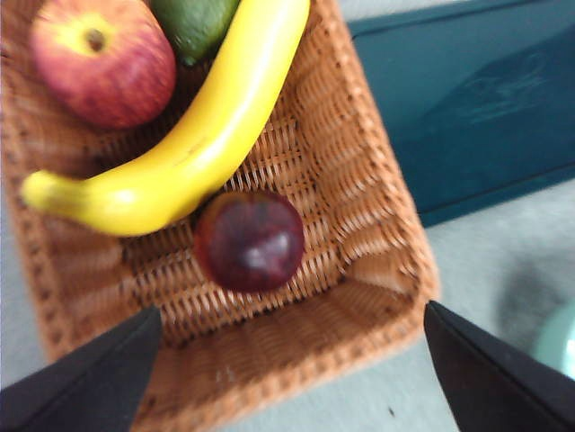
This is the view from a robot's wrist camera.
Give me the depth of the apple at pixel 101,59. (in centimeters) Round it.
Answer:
20 centimeters.
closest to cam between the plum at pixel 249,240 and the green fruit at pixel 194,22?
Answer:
The plum.
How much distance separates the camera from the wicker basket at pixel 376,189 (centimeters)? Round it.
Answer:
24 centimeters.
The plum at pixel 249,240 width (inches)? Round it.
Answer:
2 inches.
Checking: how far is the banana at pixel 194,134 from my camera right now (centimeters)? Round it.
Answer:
23 centimeters.
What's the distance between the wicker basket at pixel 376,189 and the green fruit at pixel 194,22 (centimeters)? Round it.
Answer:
14 centimeters.
